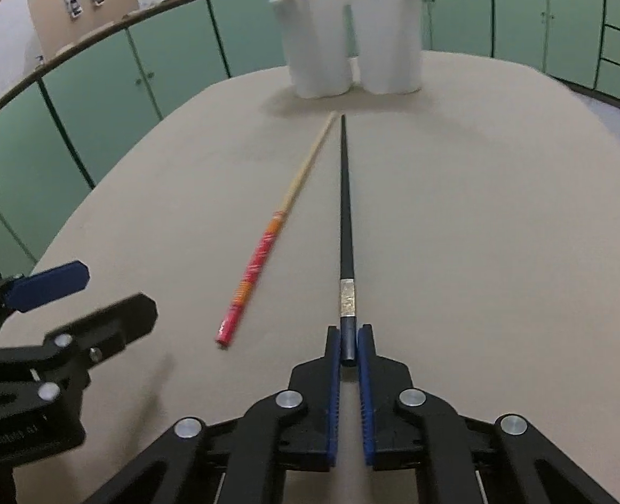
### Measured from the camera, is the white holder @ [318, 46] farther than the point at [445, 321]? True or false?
true

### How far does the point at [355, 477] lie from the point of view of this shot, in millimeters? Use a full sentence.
The camera is separated from the point at [355, 477] by 95 millimeters.

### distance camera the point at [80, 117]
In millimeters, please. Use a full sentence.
The point at [80, 117] lies at roughly 1054 millimeters from the camera.

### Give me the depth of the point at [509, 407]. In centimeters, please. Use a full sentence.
The distance between the lens and the point at [509, 407] is 9.6 centimeters.

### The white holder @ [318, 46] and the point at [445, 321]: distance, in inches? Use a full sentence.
The 3D distance between the white holder @ [318, 46] and the point at [445, 321] comes to 11.3 inches.

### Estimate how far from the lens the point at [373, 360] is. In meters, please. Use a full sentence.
In camera coordinates, the point at [373, 360] has a depth of 0.095 meters.

